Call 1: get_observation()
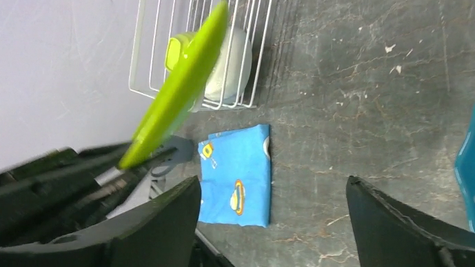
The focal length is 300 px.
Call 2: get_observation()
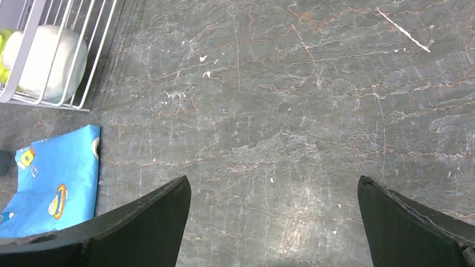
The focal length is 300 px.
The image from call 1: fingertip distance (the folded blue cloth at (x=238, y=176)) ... 323 millimeters
